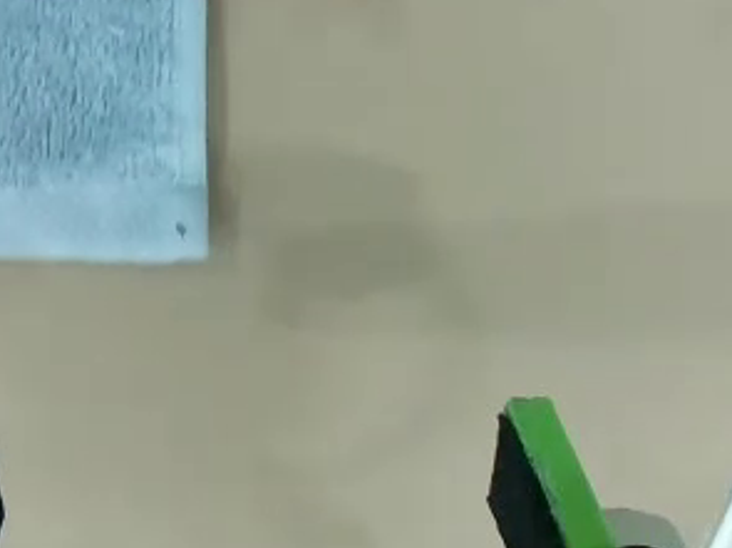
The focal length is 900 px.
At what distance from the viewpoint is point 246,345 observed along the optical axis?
210 millimetres

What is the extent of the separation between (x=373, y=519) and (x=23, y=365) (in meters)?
0.100

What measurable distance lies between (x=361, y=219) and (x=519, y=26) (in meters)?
0.054

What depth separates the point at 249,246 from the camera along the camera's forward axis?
198mm

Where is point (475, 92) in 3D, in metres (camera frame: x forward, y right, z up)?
(0.187, 0.024, 0.038)

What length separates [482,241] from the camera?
7.98 inches

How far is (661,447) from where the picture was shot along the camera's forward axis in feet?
0.774

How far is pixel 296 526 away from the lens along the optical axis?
236 millimetres

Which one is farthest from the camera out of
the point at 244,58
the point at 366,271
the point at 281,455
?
the point at 281,455

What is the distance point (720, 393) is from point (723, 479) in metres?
0.032

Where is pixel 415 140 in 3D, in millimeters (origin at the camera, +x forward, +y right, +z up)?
(191, 11, 28)

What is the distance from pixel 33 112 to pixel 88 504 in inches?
4.26

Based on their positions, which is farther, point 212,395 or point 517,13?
point 212,395

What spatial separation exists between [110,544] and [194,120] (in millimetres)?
124

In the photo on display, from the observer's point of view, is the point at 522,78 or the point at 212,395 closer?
the point at 522,78

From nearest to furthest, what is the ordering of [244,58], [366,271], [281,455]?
[244,58] < [366,271] < [281,455]

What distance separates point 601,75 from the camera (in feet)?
0.617

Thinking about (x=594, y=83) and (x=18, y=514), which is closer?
(x=594, y=83)

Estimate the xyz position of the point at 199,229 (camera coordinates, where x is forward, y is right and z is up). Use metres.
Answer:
(0.195, -0.036, 0.010)

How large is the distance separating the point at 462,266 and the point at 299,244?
0.038m

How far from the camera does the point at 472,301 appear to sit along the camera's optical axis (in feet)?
0.687

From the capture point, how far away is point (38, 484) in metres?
0.224

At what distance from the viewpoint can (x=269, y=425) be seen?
0.220 m
